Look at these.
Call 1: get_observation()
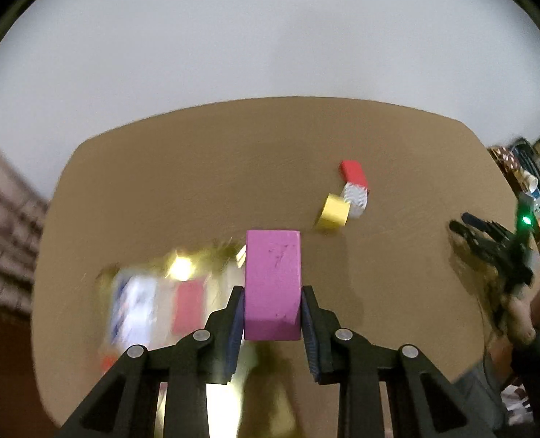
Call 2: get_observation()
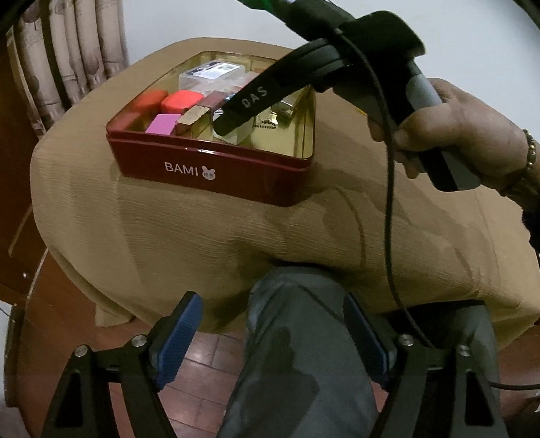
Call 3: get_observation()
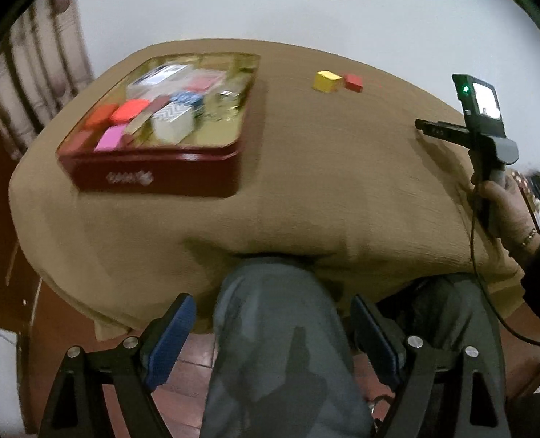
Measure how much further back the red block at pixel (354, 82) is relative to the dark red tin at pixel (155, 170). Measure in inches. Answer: About 7.5 inches
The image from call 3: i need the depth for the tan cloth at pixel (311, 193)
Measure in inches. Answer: About 7.7 inches
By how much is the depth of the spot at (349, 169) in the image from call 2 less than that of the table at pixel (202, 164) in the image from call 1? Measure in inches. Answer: 3.7 inches
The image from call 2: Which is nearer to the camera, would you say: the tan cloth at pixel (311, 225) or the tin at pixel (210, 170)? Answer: The tin
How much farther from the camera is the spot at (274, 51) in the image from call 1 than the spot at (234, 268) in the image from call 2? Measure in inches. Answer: 5.5 inches
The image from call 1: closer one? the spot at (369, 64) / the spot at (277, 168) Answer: The spot at (277, 168)
